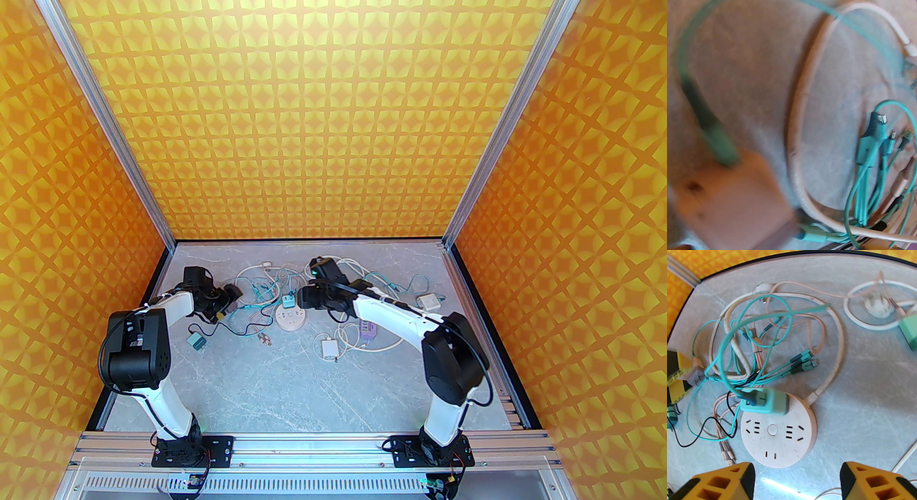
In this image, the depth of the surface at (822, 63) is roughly 132 mm.
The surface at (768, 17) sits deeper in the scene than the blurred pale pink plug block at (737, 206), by 27 mm.
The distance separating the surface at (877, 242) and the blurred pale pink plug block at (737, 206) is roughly 246 mm.
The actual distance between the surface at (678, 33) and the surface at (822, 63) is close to 85 mm.
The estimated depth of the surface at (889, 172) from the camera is 220 mm.
